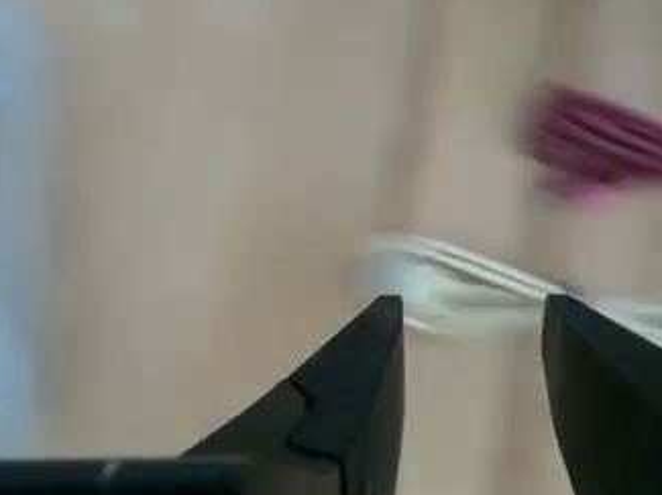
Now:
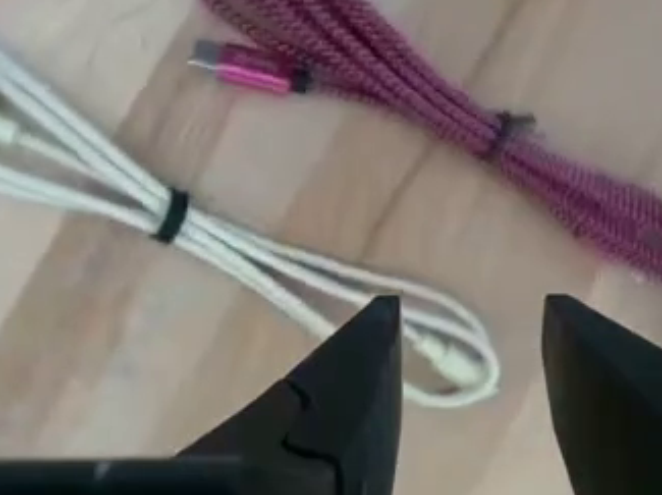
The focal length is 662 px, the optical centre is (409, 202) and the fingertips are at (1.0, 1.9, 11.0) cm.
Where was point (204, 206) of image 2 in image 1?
[583, 291]
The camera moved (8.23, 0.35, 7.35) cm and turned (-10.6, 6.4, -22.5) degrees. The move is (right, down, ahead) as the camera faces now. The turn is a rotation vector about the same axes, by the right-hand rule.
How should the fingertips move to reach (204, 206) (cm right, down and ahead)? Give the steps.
Same point in image 1: (583, 291)
Lens distortion: small
Corrected for the turn = (583, 291) rotated by (10.6, -6.4, 22.5) degrees = (484, 214)
Disparity in x = 484 − 204 = 280 px
Pixels from centre = 484 − 409 = 75 px
Depth = (focal length × move right − pixels from centre × move ahead) ÷ disparity = (662 × 8.23 − 75 × 7.35) ÷ 280 = (5448.26 − 551.25) ÷ 280 = 4897.01 ÷ 280 = 17.5 cm
Right of the camera = (x − centre x) × depth ÷ focal length = (204 − 409) × 17.5 ÷ 662 = -5.4 cm
Down from the camera = (y − centre y) × depth ÷ focal length = (206 − 202) × 17.5 ÷ 662 = 0.1 cm
From the fingertips = (right, down, depth) − fingertips = (-5.4, 0.1, 17.5) − (1.0, 1.9, 11.0) = (-6.4, -1.8, 6.5) cm
Between the fingers? no
